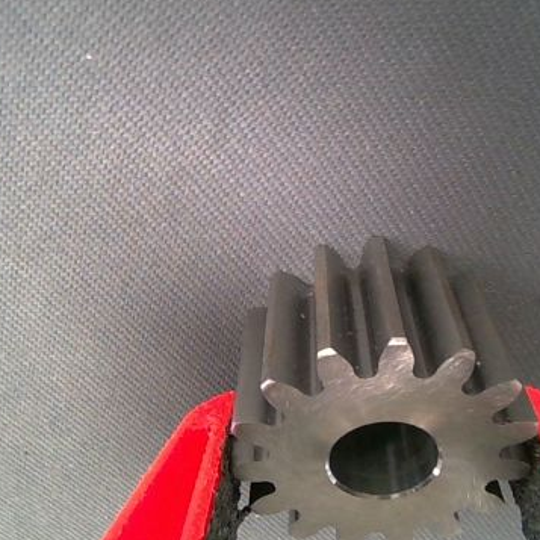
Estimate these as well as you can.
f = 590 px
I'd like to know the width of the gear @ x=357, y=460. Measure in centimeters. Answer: I'd estimate 4.0 cm.
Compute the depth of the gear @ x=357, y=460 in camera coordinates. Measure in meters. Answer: Maybe 0.086 m.
